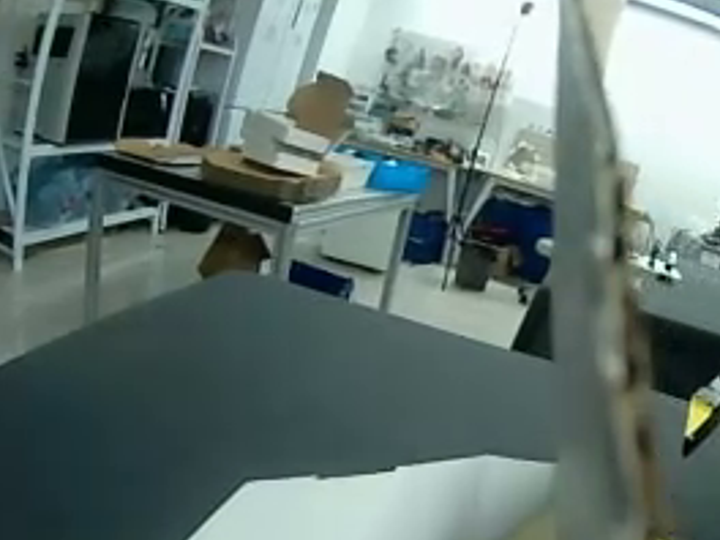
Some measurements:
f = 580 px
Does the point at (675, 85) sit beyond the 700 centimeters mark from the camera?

no

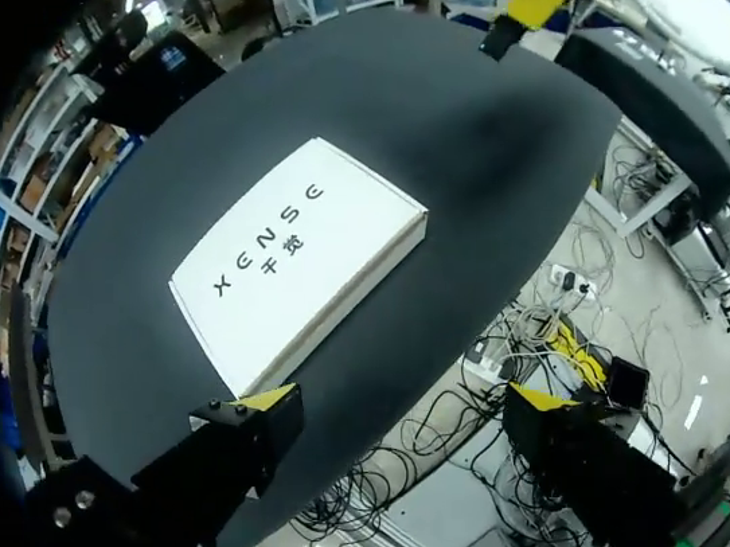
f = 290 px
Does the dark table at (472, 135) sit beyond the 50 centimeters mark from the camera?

no

